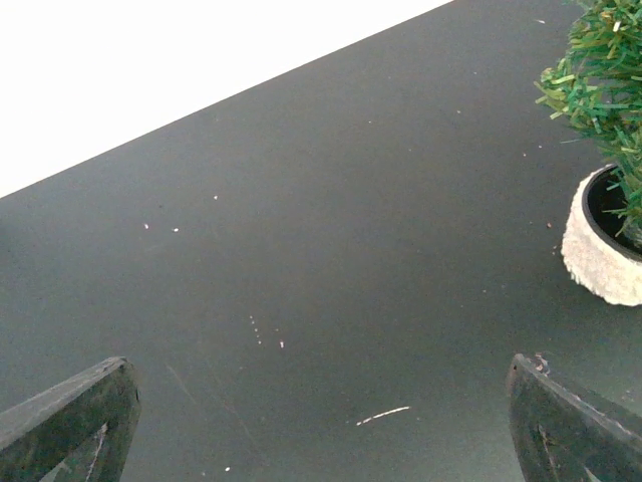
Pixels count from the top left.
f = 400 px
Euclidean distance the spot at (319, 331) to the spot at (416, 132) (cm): 27
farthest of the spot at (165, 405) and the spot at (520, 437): spot at (165, 405)
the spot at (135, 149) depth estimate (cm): 55
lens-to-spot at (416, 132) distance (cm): 47
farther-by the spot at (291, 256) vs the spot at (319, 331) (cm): 5
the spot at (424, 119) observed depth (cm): 48
